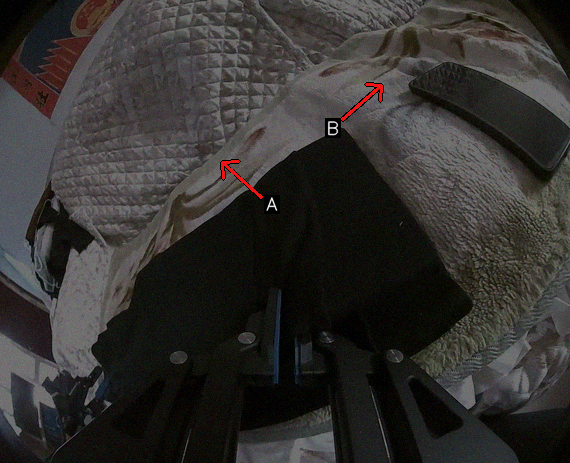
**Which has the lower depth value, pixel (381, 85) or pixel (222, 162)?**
pixel (381, 85)

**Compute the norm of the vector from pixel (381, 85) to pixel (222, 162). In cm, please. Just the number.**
30.3

